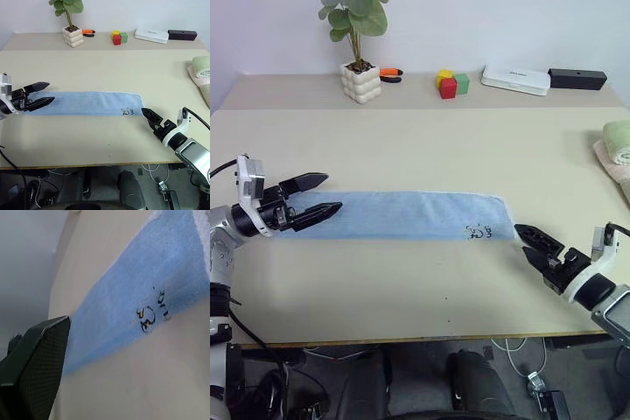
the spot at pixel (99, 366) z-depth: 29.5cm.
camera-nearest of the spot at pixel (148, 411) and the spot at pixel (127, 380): The spot at pixel (148, 411).
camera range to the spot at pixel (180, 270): 14.8cm.
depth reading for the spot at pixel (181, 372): 14.6cm.
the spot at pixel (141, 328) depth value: 20.0cm.
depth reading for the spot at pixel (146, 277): 19.9cm.
